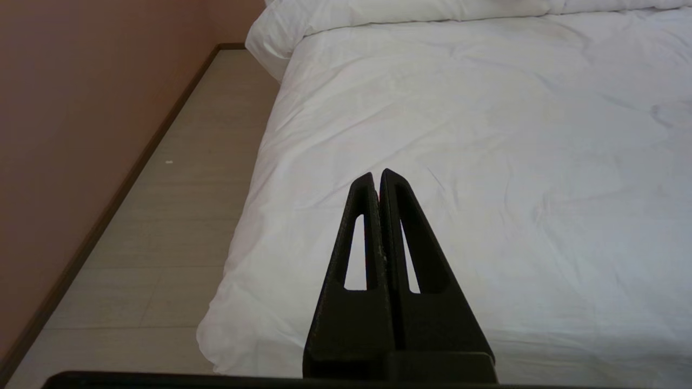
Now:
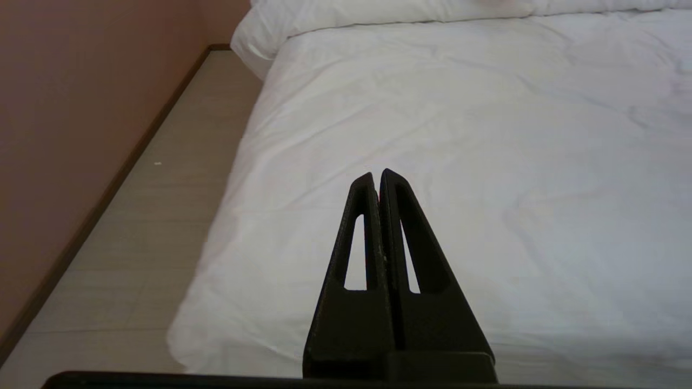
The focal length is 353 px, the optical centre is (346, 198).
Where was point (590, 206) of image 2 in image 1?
[618, 206]
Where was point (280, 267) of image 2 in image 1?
[310, 265]
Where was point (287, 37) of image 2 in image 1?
[303, 36]
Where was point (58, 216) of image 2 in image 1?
[73, 214]
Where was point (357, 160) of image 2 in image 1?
[380, 159]
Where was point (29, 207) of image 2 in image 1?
[46, 205]
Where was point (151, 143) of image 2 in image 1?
[162, 142]
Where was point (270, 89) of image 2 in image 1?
[288, 89]
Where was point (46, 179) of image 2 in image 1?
[63, 177]
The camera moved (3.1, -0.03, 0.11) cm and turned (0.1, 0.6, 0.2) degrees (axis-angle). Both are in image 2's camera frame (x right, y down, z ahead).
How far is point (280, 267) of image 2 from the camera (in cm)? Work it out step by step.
In image 1: (310, 265)
Lens distortion: small
Without the rotation = (310, 265) rotated by (-0.1, -0.6, -0.2) degrees = (306, 266)
Shift in x = 306 - 280 = 26 px
Pixels from centre = 306 - 346 = -40 px
Depth = (focal length * move right - pixels from centre * move ahead) / shift = (353 * 3.1 - (-40) * 0.11) / 26 = (1094.3 - (-4.4)) / 26 = 1098.7 / 26 = 42.3 cm
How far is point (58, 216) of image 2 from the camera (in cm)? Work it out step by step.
In image 1: (73, 214)
Lens distortion: small
Without the rotation = (73, 214) rotated by (-0.1, -0.6, -0.2) degrees = (67, 216)
Shift in x = 67 - 58 = 9 px, too small to triangulate
Depth by eye ~ 111.4 cm
